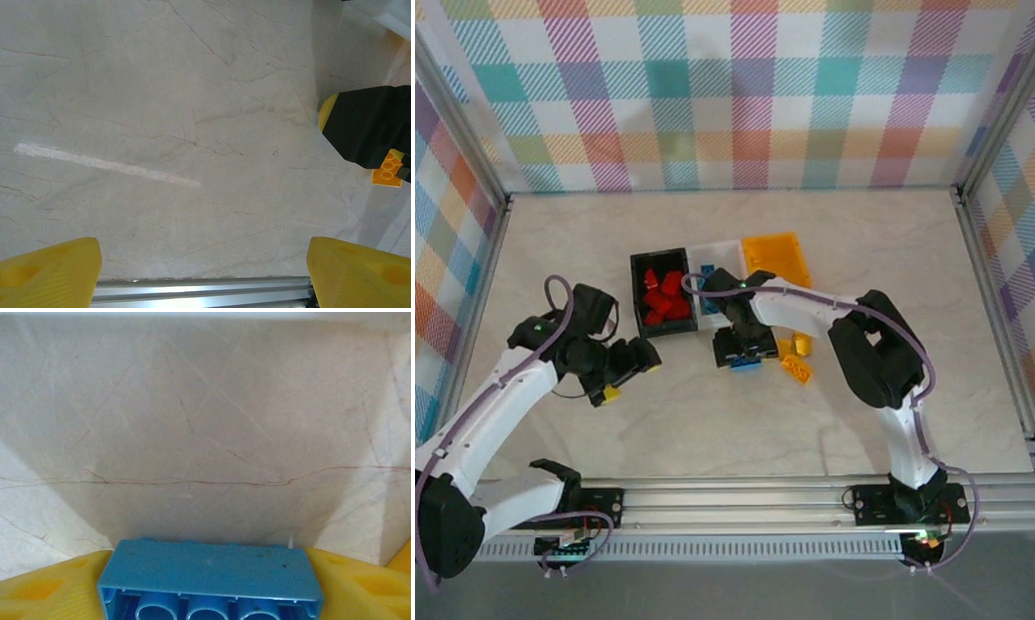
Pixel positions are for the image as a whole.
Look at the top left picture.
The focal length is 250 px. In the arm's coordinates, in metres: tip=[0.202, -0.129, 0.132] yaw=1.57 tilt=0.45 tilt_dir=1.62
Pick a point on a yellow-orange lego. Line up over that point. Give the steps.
Yellow-orange lego: pixel (387, 170)
Spot straight below the gripper: (135, 143)
Gap right in the image ≈ 0.296 m
Gap up in the image ≈ -0.079 m
Image right, in the arm's axes = (cos(yaw), sin(yaw)) = (cos(1.57), sin(1.57)) = (0.001, 1.000)
Image up, in the arm's axes = (-sin(yaw), cos(yaw)) = (-1.000, 0.001)
Move = gap right × image right + gap up × image up = 0.296 × (0.001, 1.000) + (-0.079) × (-1.000, 0.001) = (0.079, 0.296) m
New position = tip + move = (0.202, -0.129) + (0.079, 0.296) = (0.281, 0.167) m
Distance to move = √(0.079² + 0.296²) = 0.306 m
Lined up before moving (within 0.02 m)? 0.306 ≥ 0.02, so no
